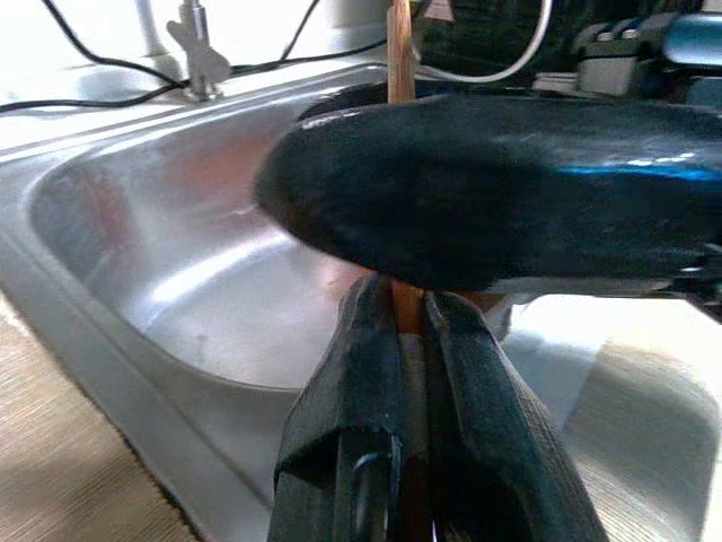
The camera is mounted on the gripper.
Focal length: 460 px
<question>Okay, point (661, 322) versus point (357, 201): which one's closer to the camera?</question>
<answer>That's point (357, 201).</answer>
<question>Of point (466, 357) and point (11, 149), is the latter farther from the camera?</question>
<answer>yes</answer>
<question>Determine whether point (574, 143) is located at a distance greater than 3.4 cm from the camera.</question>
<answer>yes</answer>
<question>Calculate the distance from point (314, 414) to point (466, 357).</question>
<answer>Roughly 2.3 cm.</answer>
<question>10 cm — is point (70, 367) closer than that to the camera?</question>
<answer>no</answer>
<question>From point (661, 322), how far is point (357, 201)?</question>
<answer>Around 23.5 cm.</answer>
